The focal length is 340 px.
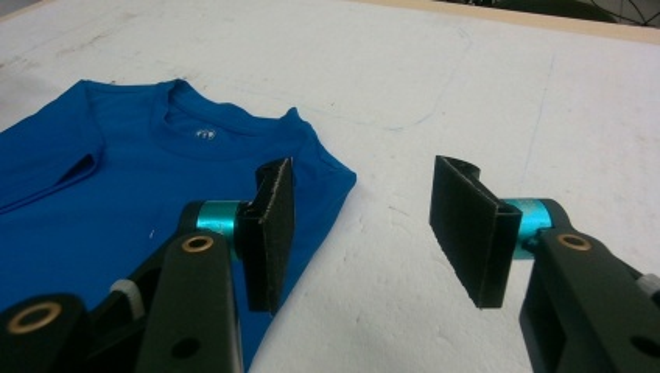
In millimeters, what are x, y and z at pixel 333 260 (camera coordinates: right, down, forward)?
(2, 40, 183)

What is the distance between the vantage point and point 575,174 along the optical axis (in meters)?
0.21

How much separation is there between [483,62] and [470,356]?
0.25m

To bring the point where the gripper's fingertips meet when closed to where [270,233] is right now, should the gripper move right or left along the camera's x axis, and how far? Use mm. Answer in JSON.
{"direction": "left", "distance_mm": 23}

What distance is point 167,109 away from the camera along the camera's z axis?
278mm

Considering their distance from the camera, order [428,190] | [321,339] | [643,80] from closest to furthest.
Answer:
[321,339] → [428,190] → [643,80]

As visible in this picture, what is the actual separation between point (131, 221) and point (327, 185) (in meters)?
0.12

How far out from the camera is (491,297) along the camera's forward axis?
3.40 inches

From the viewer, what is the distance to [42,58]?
0.38m

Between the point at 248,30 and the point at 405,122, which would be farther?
the point at 248,30

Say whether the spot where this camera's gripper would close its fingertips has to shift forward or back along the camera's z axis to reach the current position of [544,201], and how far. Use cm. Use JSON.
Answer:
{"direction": "back", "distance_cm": 2.8}

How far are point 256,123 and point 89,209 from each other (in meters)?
0.13

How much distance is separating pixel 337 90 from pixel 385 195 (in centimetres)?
12.0

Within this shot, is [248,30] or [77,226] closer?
[77,226]

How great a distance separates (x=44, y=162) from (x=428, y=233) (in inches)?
10.90

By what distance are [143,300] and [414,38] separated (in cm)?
34.1

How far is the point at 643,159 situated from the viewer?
0.21 m

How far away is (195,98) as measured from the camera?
0.29 meters

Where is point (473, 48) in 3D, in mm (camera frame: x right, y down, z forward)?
(135, -128, 314)

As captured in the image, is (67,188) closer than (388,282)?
No

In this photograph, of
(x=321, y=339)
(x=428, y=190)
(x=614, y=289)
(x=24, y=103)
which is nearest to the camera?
(x=614, y=289)

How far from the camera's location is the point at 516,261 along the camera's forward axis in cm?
17.4

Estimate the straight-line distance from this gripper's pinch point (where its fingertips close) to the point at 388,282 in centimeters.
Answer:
7.7

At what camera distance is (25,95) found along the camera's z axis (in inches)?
13.06

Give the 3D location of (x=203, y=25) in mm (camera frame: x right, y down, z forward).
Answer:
(-152, -193, 404)

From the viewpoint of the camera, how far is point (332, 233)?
194mm

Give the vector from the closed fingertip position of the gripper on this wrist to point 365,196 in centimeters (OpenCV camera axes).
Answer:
(1.3, 0.0, 9.8)
